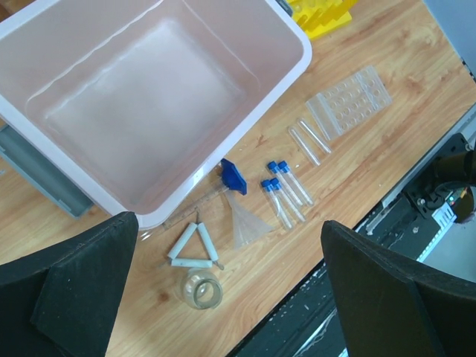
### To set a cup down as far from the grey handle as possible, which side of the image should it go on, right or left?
right

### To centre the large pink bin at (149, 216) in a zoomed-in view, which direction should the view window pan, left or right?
left

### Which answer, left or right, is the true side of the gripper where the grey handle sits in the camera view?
left

